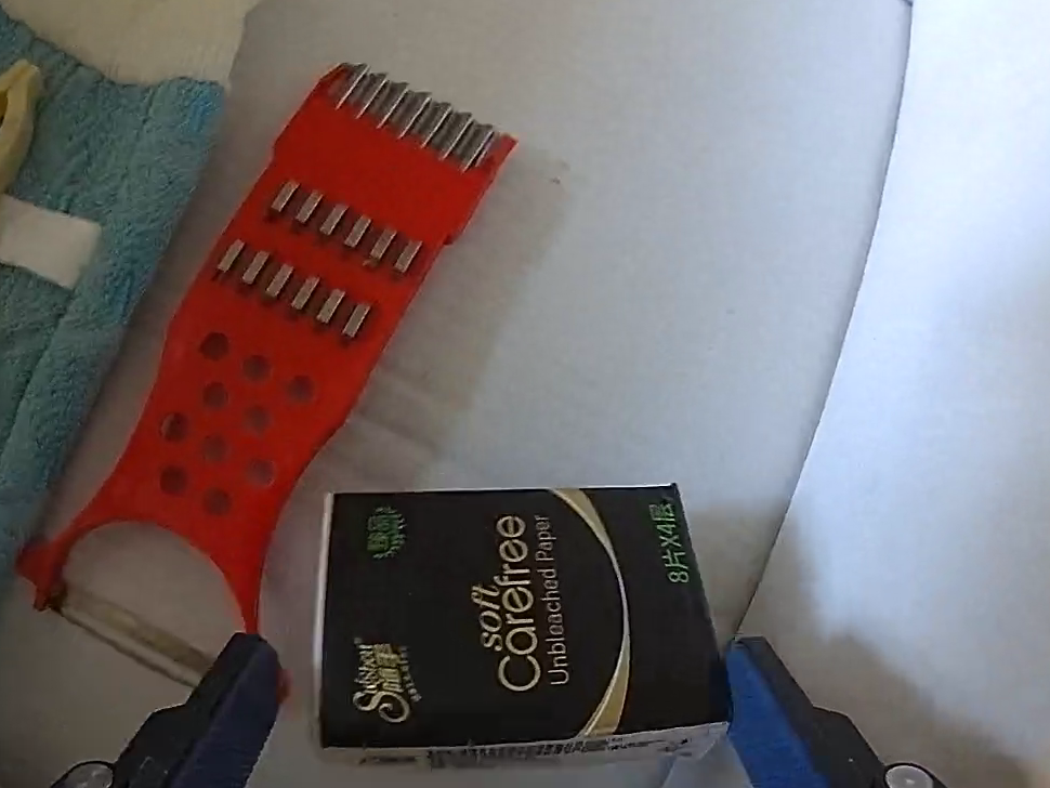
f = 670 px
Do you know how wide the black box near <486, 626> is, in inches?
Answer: Roughly 2.6 in.
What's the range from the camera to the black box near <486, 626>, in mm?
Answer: About 105 mm from the camera.
